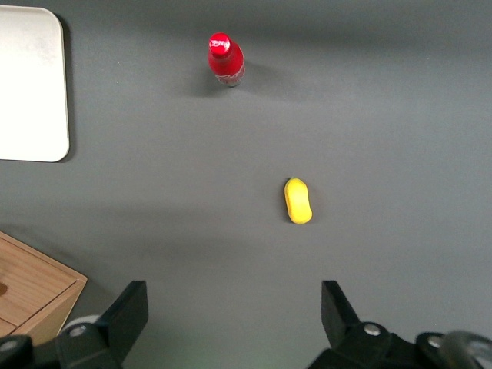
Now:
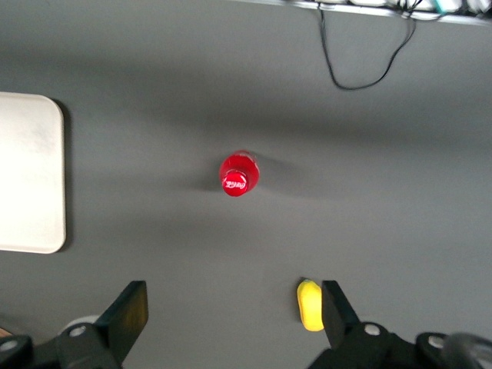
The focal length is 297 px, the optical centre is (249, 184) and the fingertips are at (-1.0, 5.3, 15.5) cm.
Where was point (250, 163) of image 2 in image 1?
[235, 43]
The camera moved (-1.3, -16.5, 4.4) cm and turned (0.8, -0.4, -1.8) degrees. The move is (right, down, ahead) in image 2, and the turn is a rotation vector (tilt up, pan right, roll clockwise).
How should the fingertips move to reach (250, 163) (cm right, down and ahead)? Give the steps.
Same point in image 1: (235, 43)
Lens distortion: small
Without the rotation = (235, 43) rotated by (-0.8, 0.4, 1.8) degrees = (242, 48)
Shift in y = 48 - 163 = -115 px
Pixels from centre = 48 - 184 = -136 px
Depth = (focal length * move down - pixels from centre * move ahead) / shift = (297 * (-16.5) - (-136) * 4.4) / (-115) = (-4900.5 - (-598.4)) / (-115) = -4302.1 / (-115) = 37.4 cm
Right of the camera = (x - centre x) * depth / focal length = (250 - 249) * 37.4 / 297 = 0.1 cm
Down from the camera = (y - centre y) * depth / focal length = (163 - 184) * 37.4 / 297 = -2.6 cm
From the fingertips = (right, down, depth) - fingertips = (0.1, -2.6, 37.4) - (-1.0, 5.3, 15.5) = (1.1, -7.9, 21.9) cm
Between the fingers? no
